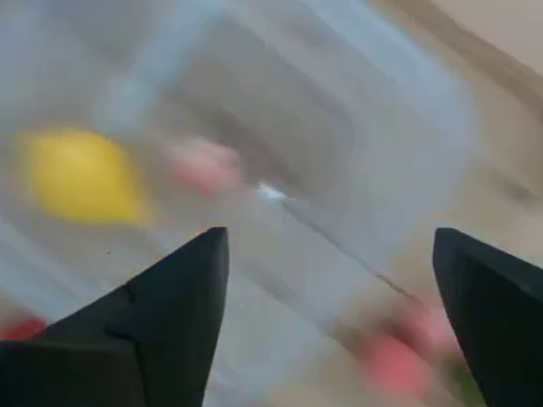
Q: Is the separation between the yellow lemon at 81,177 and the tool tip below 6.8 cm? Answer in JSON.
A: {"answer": false}
